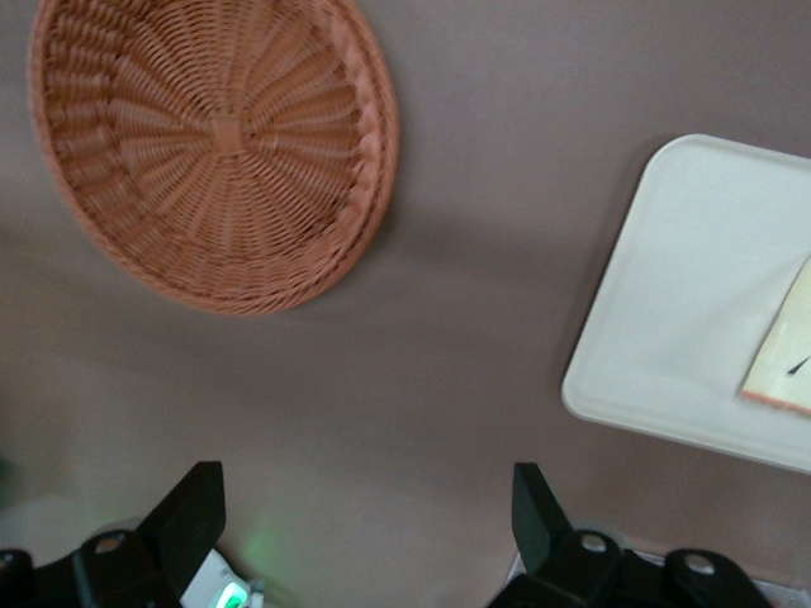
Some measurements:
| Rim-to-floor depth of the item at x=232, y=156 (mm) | 47mm |
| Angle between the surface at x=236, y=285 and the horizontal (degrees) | 54° |
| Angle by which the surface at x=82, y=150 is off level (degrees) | 56° |
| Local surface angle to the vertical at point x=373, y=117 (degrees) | 30° |
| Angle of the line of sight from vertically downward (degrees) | 22° |
